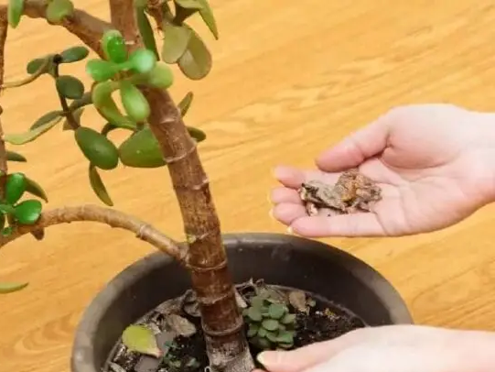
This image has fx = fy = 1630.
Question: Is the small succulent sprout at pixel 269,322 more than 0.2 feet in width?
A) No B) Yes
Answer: A) No

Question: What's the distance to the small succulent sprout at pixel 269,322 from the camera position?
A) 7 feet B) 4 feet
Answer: B) 4 feet

